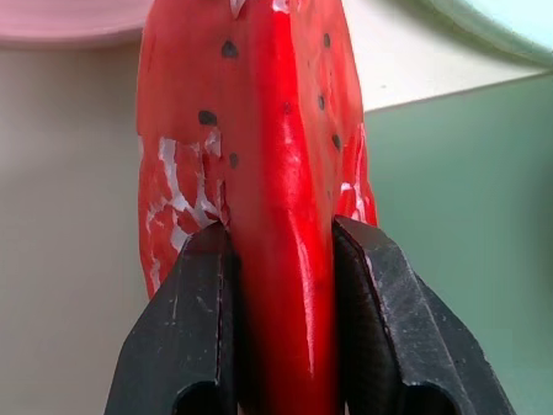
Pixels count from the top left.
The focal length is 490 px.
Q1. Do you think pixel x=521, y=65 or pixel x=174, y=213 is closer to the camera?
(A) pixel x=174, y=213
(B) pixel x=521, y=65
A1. A

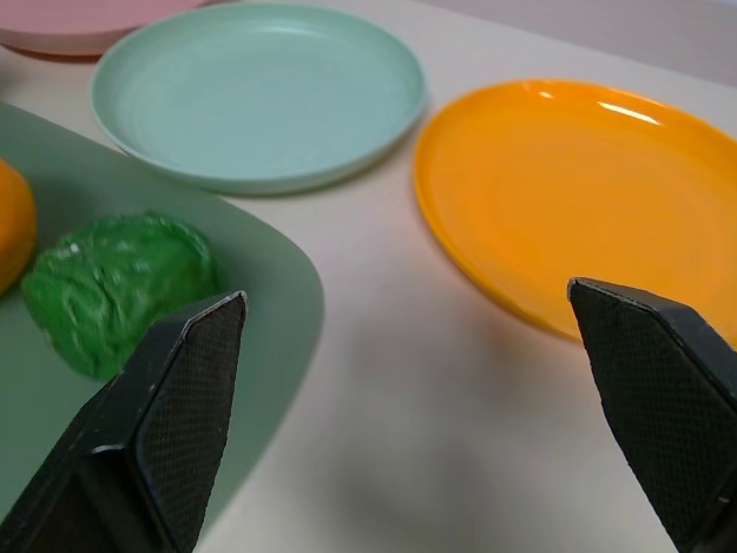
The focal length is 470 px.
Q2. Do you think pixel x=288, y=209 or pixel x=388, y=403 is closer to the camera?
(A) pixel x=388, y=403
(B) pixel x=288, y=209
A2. A

